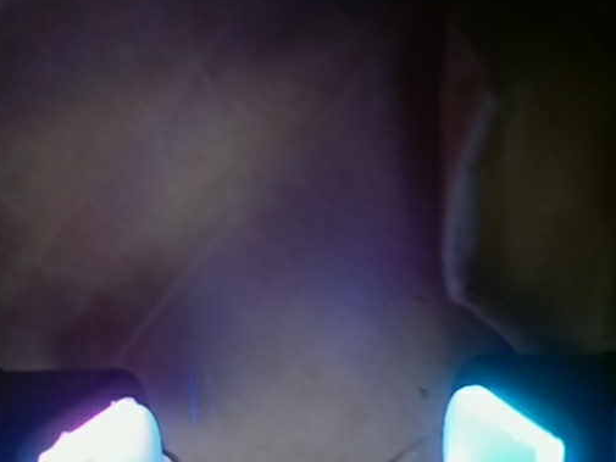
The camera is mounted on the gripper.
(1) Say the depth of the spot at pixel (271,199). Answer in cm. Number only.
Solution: 7.7
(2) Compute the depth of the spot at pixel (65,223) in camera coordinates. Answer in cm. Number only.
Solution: 7.4
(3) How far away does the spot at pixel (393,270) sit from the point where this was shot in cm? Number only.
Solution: 8.0
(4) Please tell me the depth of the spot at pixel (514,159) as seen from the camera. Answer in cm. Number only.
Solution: 8.0
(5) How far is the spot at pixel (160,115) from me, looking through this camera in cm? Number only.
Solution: 7.4
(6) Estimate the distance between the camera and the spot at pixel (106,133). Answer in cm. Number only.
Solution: 7.3
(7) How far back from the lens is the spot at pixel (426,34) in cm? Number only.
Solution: 7.6
